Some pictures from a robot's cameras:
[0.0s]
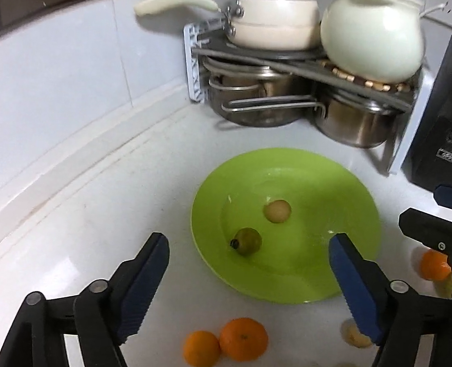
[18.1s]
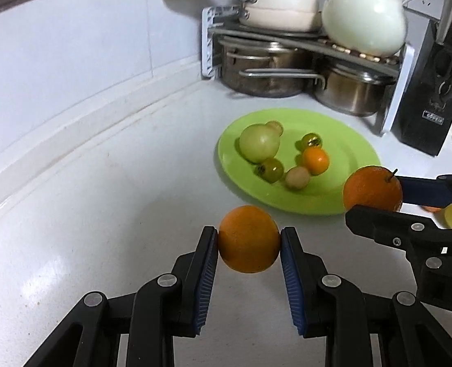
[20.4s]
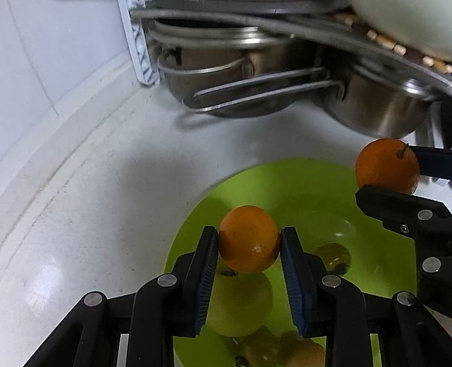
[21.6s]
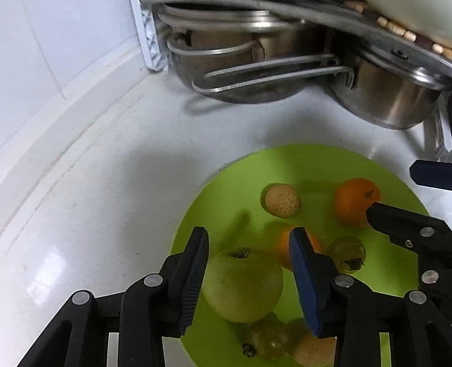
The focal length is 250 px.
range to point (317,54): 0.221 metres
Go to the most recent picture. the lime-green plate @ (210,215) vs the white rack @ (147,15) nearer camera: The lime-green plate
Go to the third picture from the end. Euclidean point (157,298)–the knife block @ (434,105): 0.459 metres
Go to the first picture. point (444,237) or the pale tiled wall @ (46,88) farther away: The pale tiled wall @ (46,88)
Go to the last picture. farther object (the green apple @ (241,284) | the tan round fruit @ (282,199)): The tan round fruit
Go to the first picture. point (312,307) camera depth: 0.212 metres
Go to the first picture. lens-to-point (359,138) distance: 0.364 metres
